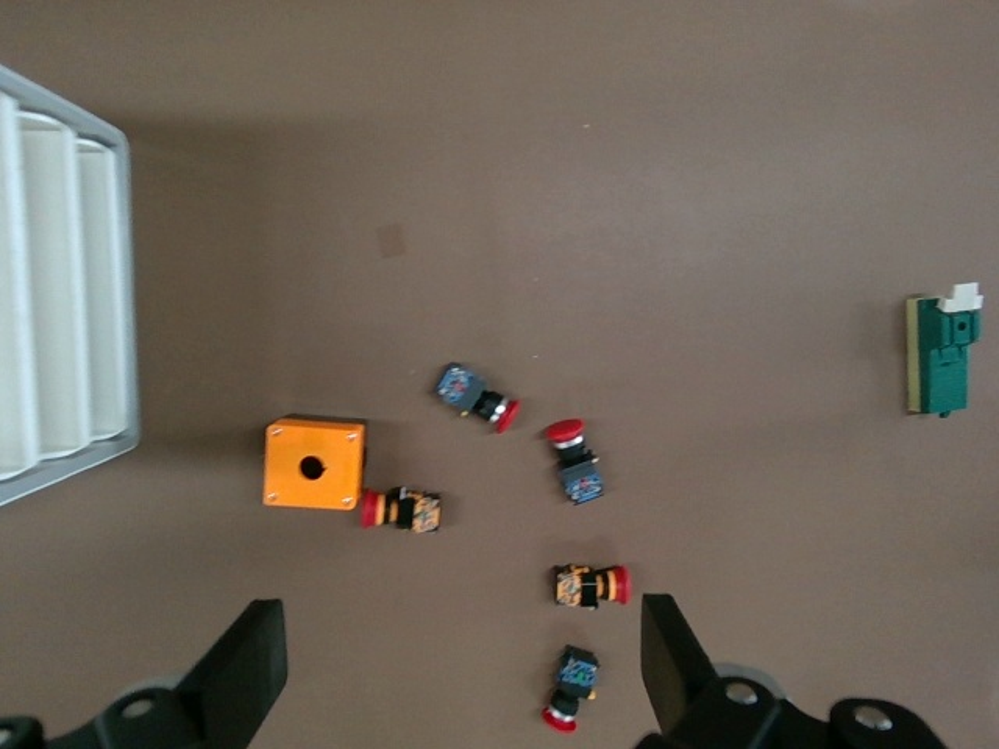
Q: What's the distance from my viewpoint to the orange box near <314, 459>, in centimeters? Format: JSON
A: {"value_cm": 53.1}
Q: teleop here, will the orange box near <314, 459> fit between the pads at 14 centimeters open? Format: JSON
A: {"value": true}
